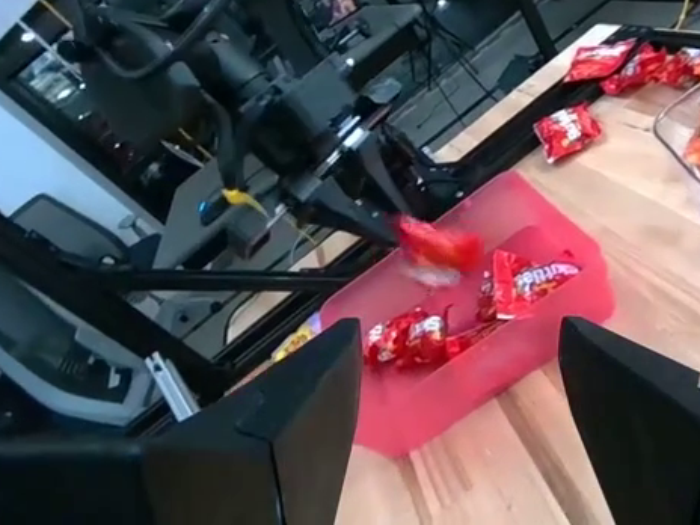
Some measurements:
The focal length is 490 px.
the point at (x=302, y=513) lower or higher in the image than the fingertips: lower
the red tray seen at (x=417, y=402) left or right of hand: left
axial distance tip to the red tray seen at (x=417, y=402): 22.1 centimetres
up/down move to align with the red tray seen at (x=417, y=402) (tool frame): down: 18.8 centimetres
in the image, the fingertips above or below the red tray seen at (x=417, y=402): above
